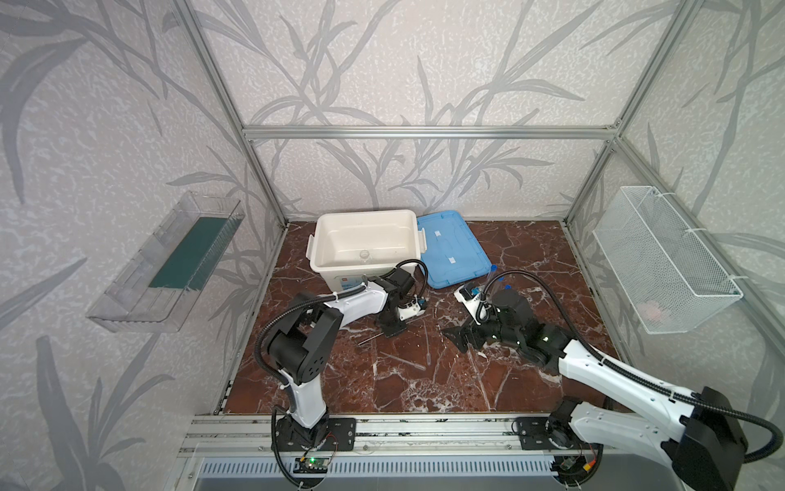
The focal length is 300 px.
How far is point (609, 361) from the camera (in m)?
0.50
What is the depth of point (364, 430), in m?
0.77
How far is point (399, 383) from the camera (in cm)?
83.9
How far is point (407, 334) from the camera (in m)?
0.93
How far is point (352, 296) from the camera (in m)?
0.59
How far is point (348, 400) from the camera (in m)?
0.81
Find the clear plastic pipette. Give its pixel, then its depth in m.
(428, 359), 0.874 m
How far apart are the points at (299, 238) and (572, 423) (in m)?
1.03
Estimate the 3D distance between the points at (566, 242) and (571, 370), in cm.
75.1
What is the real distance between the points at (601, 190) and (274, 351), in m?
1.15
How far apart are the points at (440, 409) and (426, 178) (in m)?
0.76
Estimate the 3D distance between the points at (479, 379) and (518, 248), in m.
0.53
